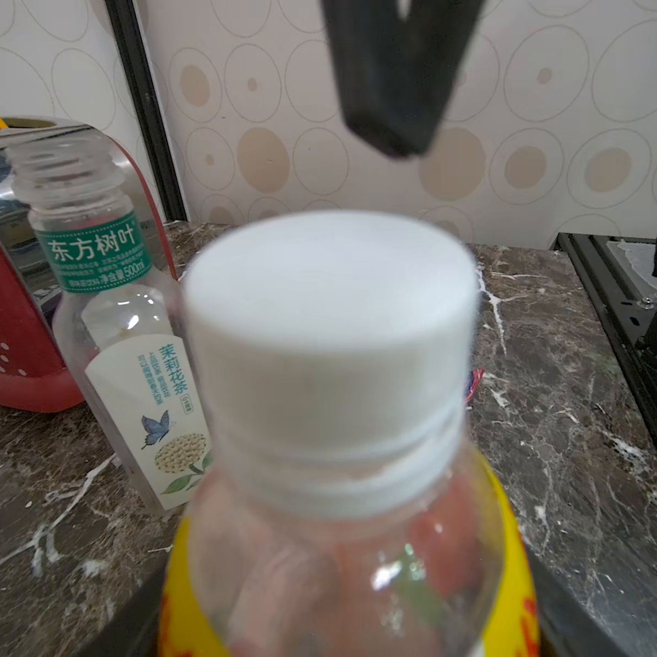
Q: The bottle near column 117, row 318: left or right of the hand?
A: Going by the photo, left.
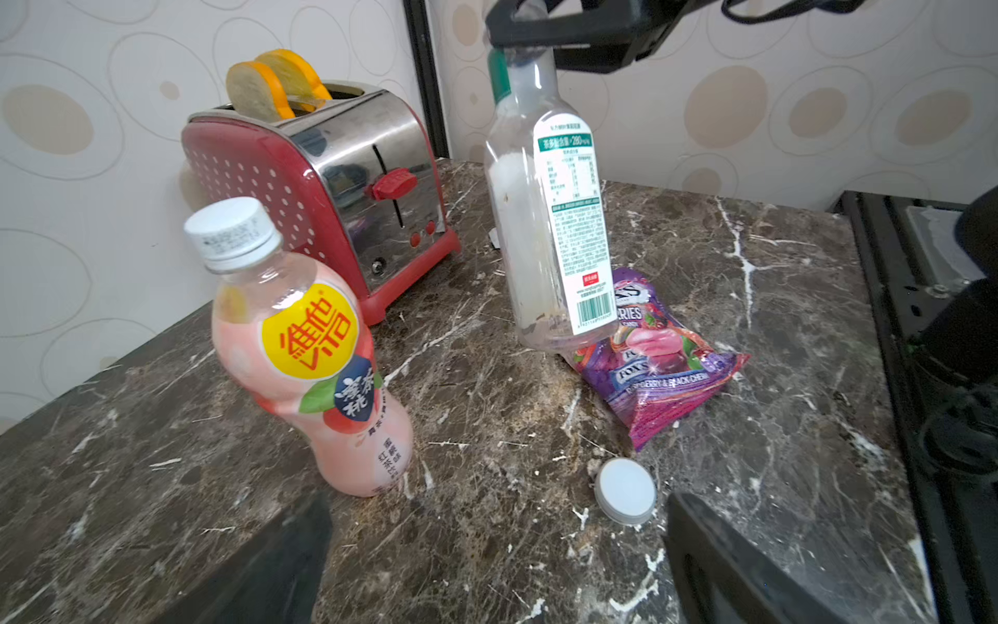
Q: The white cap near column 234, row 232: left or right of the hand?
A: Going by the photo, left.
